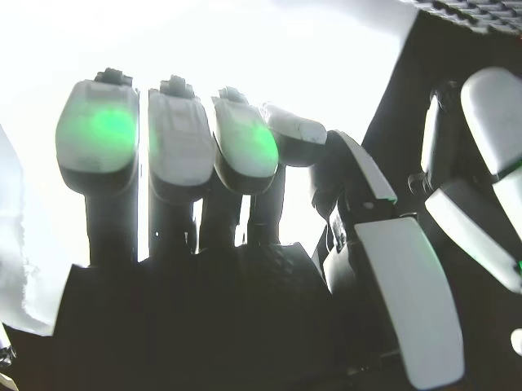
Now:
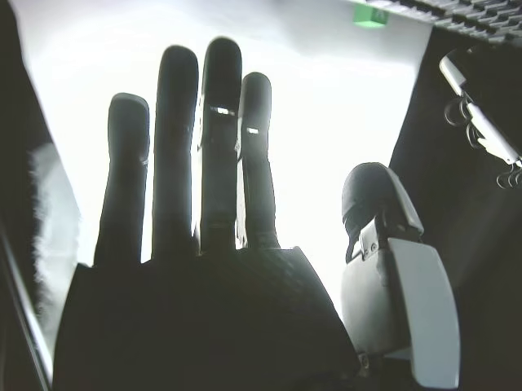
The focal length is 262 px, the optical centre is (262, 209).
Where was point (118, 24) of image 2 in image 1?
out of view
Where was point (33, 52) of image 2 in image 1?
out of view
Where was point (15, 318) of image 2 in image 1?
out of view
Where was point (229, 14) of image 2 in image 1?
out of view
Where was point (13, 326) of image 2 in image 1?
out of view
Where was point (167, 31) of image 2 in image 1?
out of view
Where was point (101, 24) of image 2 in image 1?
out of view
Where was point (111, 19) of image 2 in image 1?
out of view
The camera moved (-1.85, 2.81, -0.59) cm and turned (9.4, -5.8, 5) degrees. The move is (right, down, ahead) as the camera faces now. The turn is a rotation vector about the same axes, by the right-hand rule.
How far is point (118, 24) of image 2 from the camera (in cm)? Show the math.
In image 1: out of view, so can't triangulate
Depth ≈ 26.0 cm
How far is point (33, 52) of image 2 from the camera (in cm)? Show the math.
In image 1: out of view, so can't triangulate
Depth ≈ 24.9 cm
